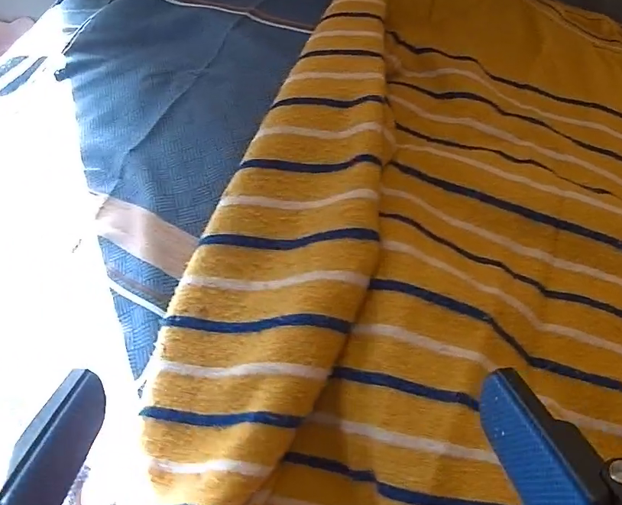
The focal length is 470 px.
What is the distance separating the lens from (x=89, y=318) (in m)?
0.222

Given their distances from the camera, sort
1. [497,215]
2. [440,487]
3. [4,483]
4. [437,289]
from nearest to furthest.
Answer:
[4,483]
[440,487]
[437,289]
[497,215]

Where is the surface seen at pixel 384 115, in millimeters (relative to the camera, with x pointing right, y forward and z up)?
(39, 238, 72)

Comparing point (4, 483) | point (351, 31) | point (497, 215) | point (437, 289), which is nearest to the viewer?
point (4, 483)

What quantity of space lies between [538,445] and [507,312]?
0.411 ft

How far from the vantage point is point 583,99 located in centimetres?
28.1

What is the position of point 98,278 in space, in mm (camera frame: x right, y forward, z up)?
(-114, 234, -15)

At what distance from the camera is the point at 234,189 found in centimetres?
22.2

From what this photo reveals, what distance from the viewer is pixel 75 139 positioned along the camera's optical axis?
288mm

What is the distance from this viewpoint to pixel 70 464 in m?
0.081

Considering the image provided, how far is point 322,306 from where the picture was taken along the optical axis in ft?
0.605

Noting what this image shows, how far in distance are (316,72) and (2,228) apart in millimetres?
218

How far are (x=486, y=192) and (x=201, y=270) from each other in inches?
5.97

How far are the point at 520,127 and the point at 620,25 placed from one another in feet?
0.714

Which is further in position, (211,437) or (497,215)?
(497,215)

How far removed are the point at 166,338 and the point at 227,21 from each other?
0.861 feet

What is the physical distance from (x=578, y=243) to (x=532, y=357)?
7.3 centimetres

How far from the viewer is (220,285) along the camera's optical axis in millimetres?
201

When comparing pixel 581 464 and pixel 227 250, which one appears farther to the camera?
pixel 227 250

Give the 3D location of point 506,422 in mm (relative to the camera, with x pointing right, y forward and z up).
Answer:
(44, 94, -38)

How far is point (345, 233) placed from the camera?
0.201 meters

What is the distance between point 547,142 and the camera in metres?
0.262

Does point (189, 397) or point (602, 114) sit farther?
point (602, 114)
